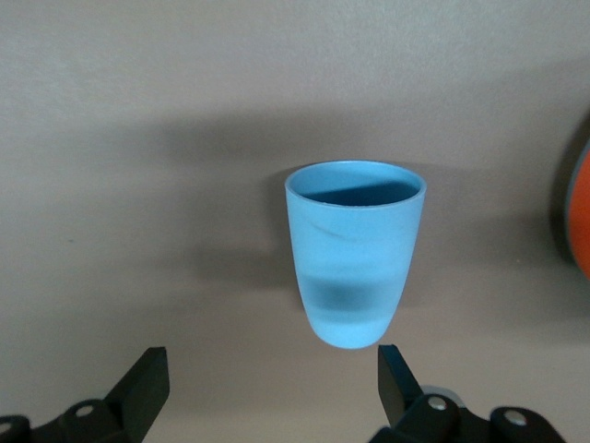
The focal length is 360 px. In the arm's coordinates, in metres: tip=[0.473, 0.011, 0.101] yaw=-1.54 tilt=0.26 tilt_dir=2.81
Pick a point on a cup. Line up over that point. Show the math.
Cup: pixel (355, 255)
Going straight down, the gripper lands at: (294, 251)
Offset right in the image ≈ 0.038 m
Offset up in the image ≈ 0.031 m
Image right, in the arm's axes = (cos(yaw), sin(yaw)) = (cos(-1.54), sin(-1.54)) = (0.031, -1.000)
Image up, in the arm's axes = (-sin(yaw), cos(yaw)) = (1.000, 0.031)
Move = offset right × image right + offset up × image up = 0.038 × (0.031, -1.000) + 0.031 × (1.000, 0.031) = (0.032, -0.037) m
Target = tip + move = (0.473, 0.011) + (0.032, -0.037) = (0.505, -0.026) m
Distance to move = √(0.032² + (-0.037)²) = 0.049 m
Lined up before the move (within 0.02 m)? 0.049 ≥ 0.02, so no
